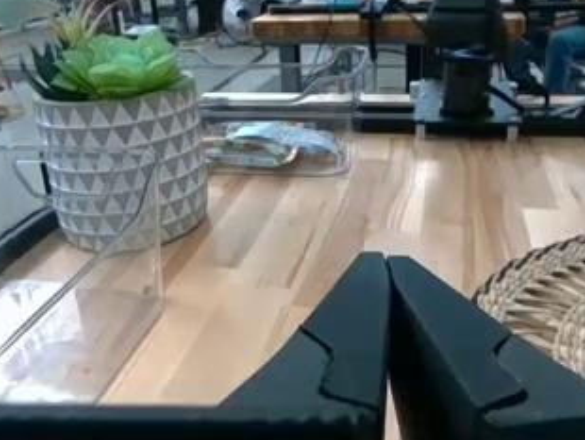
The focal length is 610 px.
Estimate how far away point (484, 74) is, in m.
0.729
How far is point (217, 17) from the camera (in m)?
5.511
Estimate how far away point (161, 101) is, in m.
0.476
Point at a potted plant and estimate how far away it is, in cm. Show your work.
Pixel: (117, 99)
Opposite edges: (40, 135), (196, 98)
Span in pixels = √((196 − 40)² + (135 − 98)²) = 160 px
Physical span ≈ 12.4 cm
Depth = focal length × physical span ÷ span in pixels = 610 × 12.4 ÷ 160 = 47.3 cm
